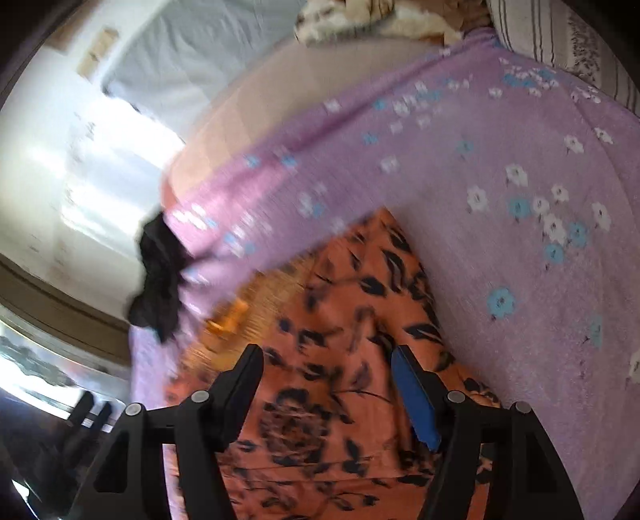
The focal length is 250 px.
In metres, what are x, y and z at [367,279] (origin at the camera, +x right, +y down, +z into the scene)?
(0.035, -0.001, 0.198)

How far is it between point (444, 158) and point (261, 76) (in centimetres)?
38.2

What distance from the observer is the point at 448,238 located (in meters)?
0.20

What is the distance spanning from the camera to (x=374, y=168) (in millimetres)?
285

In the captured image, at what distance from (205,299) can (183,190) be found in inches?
9.60

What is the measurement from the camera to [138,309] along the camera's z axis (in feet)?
1.60

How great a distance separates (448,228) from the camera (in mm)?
198

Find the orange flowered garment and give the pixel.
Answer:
(320, 400)

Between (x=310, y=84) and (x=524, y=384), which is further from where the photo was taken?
(x=310, y=84)

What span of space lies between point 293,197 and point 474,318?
30.8 cm

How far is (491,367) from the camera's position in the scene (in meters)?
0.14

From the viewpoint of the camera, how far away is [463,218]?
191 mm

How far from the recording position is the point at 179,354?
0.42 metres

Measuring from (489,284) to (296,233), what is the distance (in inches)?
9.70

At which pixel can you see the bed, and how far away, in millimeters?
[523, 257], 145 millimeters

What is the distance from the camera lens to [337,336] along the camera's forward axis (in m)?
0.19

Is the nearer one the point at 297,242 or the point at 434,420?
the point at 434,420

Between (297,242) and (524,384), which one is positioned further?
(297,242)

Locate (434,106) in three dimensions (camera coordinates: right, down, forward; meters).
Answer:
(0.156, -0.248, 0.257)
